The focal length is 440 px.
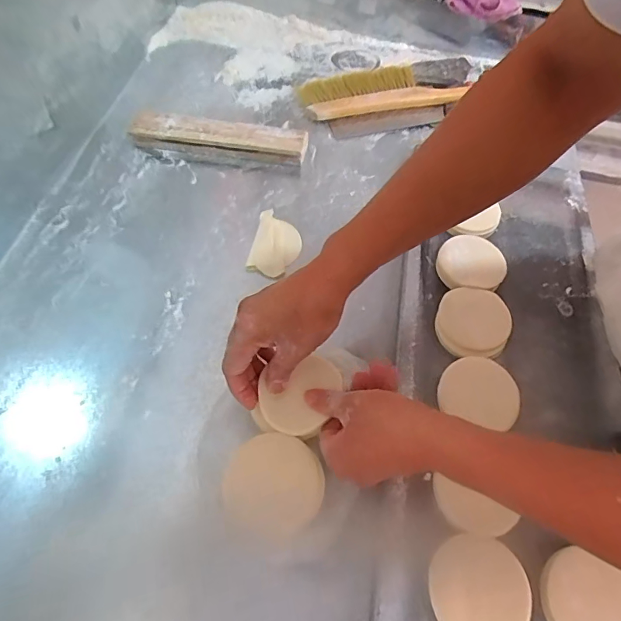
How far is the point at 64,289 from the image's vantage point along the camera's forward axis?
571 mm

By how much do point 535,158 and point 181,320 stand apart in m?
0.43

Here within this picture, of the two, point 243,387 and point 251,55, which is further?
point 251,55

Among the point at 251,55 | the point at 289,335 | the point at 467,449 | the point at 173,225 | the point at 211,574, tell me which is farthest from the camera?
the point at 251,55

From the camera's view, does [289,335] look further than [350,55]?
No

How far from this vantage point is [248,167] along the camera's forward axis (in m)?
0.70

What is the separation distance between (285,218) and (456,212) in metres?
0.31

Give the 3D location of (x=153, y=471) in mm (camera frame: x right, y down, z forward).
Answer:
(-160, 164, 471)

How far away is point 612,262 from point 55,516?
2.160 feet

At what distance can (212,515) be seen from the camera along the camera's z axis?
448 millimetres

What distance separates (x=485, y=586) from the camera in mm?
398

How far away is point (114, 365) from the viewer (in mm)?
524

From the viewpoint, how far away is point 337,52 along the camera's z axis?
884mm

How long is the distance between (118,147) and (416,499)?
651mm

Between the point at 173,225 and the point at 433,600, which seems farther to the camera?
the point at 173,225

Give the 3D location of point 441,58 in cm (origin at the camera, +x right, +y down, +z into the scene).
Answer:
(27.8, -53.4, 88.0)

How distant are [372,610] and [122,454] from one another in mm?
288

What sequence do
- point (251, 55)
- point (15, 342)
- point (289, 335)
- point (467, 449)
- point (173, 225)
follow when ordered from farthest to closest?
point (251, 55)
point (173, 225)
point (15, 342)
point (289, 335)
point (467, 449)

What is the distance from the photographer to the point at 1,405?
505 millimetres

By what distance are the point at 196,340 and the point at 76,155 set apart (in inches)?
15.48

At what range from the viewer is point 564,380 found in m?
0.52

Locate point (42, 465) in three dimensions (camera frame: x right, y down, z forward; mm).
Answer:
(-273, 157, 475)

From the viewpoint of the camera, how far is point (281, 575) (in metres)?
0.42
